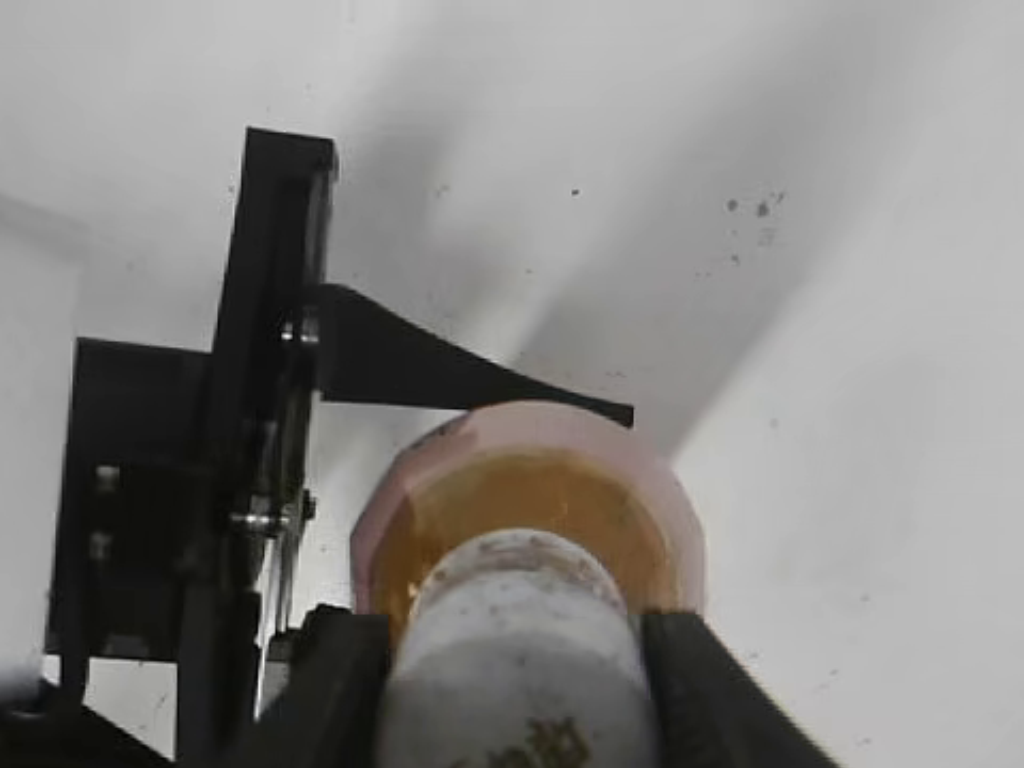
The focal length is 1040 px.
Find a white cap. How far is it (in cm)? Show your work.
Pixel: (517, 724)
Edges: (382, 710), (651, 710)
Apparent size = 651 - 382 = 269 px
True size ≈ 2.6 cm
Distance = focal length × true size / apparent size = 1040 × 2.6 / 269 = 10.1 cm
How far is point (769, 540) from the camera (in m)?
0.345
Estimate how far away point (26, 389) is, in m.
0.144
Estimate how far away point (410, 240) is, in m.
0.337
